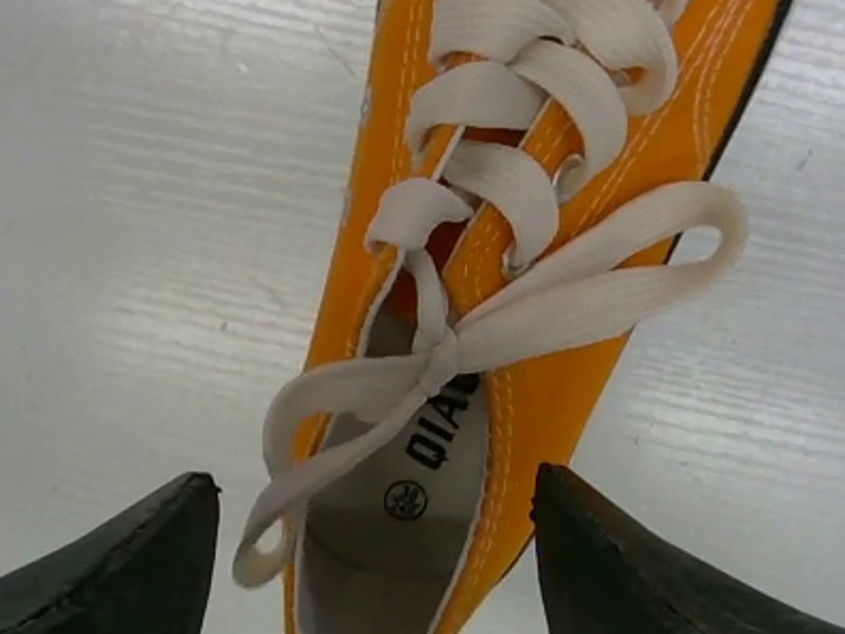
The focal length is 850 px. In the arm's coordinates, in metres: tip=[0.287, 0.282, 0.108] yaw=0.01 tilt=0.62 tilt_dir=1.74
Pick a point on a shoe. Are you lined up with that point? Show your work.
Shoe: pixel (581, 11)
Spot straight below the gripper: (418, 373)
Gap right in the picture: about 0.034 m
Gap up in the picture: about 0.079 m
Picture right, in the arm's axes = (cos(yaw), sin(yaw)) = (cos(0.01), sin(0.01)) = (1.000, 0.010)
Picture up, in the arm's axes = (-sin(yaw), cos(yaw)) = (-0.010, 1.000)
Move = gap right * picture right + gap up * picture up = 0.034 * (1.000, 0.010) + 0.079 * (-0.010, 1.000) = (0.033, 0.079) m
Target = tip + move = (0.287, 0.282) + (0.033, 0.079) = (0.320, 0.361) m
Distance to move = sqrt(0.033^2 + 0.079^2) = 0.086 m
Lined up (within 0.02 m)? 0.086 >= 0.02, so no
